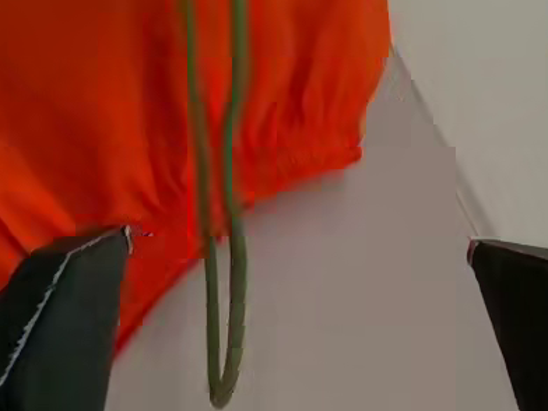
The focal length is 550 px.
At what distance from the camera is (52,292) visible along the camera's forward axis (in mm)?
68

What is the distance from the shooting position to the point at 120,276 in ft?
0.32

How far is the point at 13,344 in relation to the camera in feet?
0.20

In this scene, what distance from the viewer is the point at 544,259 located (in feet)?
0.26

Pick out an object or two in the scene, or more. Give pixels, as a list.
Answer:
- hanger [222, 339]

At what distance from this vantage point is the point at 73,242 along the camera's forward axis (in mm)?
84

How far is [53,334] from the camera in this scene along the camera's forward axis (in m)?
0.07
